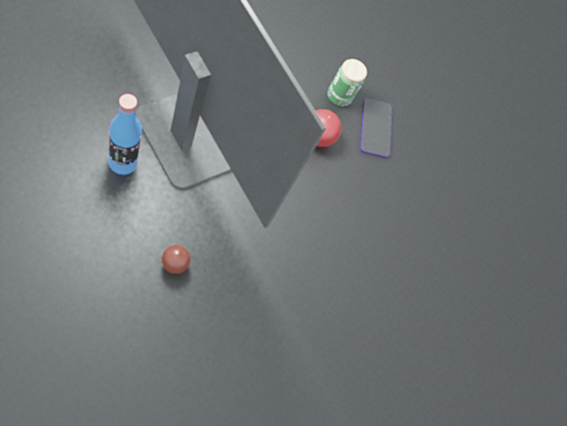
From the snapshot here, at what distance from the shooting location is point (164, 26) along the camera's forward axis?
1.334m

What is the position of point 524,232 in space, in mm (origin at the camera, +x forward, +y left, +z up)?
(1609, -584, -46)

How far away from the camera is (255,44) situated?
3.405ft

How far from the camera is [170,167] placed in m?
1.428

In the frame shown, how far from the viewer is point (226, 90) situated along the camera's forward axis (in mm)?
1195

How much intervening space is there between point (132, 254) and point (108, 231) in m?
0.068

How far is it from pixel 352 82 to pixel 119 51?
21.23 inches

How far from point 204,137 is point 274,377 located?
544 millimetres

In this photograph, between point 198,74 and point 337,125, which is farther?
point 337,125

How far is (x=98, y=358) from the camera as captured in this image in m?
1.239

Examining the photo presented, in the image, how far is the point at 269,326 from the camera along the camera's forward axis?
1349mm

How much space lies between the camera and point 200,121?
58.82 inches

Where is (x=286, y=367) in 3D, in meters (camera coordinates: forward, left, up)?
(1.323, -0.006, -0.307)

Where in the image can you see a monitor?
(229,103)

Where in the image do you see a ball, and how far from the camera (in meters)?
[175,259], 1.299 meters

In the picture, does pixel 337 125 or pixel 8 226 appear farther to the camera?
pixel 337 125

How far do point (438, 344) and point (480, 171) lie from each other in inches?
18.53

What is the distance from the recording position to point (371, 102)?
1643 millimetres
